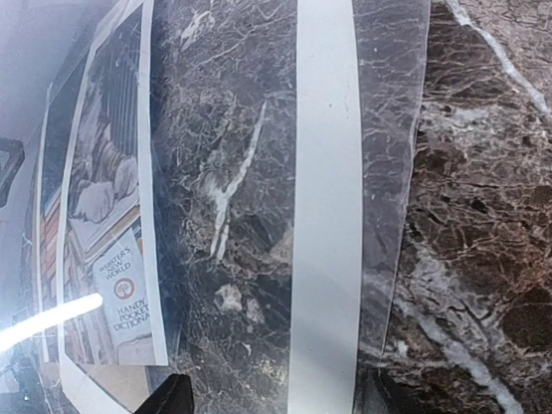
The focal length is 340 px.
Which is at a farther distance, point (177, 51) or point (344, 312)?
point (177, 51)

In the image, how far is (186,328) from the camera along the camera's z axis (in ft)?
0.500

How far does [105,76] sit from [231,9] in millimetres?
160

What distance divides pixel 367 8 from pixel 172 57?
0.430 ft

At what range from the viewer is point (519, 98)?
0.078 metres

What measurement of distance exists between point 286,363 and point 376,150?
0.081 metres

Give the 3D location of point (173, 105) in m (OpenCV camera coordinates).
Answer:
(-0.059, -0.058, 0.185)

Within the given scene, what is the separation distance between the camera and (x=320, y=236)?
0.375 ft

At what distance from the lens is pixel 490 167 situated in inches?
3.23

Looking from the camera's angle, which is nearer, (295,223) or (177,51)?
(295,223)

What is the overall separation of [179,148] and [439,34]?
0.134 m

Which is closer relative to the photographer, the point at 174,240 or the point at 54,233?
the point at 174,240

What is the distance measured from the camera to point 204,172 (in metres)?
0.158

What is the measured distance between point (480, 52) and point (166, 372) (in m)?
0.191

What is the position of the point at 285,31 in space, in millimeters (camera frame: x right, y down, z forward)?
(4, -78, 137)

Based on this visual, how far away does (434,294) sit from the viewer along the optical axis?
8.8cm

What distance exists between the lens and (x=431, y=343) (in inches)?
3.39

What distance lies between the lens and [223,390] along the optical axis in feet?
0.437

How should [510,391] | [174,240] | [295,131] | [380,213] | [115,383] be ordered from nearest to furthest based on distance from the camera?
[510,391]
[380,213]
[295,131]
[174,240]
[115,383]

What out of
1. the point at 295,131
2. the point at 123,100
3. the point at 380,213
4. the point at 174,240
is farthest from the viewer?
the point at 123,100

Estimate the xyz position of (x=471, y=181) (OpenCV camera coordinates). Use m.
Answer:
(0.055, -0.008, 0.085)

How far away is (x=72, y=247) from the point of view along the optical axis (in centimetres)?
25.9

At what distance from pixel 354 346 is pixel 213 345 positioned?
0.068 metres
